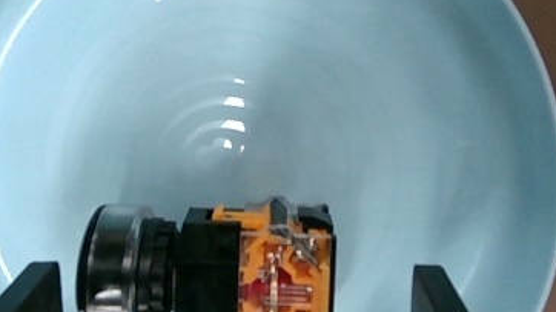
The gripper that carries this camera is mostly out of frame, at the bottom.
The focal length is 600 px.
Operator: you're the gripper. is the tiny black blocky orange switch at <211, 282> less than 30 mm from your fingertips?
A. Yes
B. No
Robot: A
